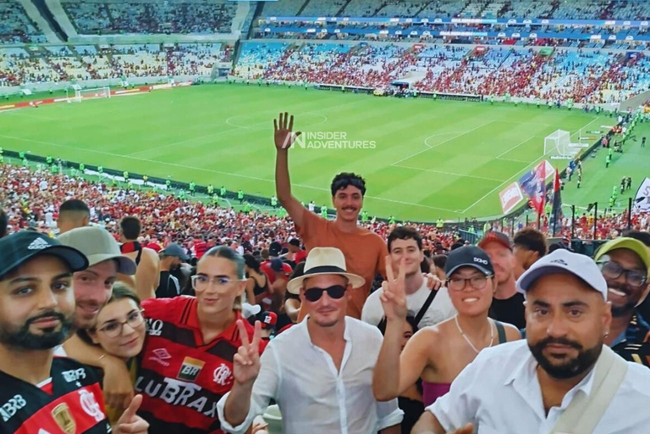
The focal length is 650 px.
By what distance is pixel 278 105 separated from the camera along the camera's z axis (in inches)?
2053

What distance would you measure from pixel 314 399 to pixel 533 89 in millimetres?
55622

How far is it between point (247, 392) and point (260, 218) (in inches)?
835

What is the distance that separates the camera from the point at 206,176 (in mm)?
32594

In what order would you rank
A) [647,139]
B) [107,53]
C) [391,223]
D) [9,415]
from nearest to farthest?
[9,415]
[391,223]
[647,139]
[107,53]

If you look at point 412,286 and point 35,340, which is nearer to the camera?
point 35,340

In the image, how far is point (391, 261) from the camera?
15.0 ft

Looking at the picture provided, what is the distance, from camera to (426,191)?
29.8 metres

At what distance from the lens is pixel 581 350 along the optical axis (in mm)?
2643

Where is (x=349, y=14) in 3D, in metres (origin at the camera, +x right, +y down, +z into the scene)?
(3.05, -24.69, 79.38)

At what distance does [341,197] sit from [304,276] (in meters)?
1.79

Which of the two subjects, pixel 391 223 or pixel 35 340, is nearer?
pixel 35 340

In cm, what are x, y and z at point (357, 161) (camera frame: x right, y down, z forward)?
(176, -300, 3506)

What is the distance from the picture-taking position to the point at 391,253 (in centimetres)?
494

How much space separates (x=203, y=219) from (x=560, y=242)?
16.0 m

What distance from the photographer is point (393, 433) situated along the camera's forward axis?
3.94 m

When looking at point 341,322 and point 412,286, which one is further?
point 412,286

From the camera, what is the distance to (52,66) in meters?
64.6

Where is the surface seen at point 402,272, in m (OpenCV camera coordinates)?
(0.45, 0.32, 3.73)

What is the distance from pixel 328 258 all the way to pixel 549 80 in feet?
189

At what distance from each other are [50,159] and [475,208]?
70.2 feet

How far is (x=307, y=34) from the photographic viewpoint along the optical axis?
78.1 m

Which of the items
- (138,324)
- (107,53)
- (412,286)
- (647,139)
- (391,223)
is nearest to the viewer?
(138,324)
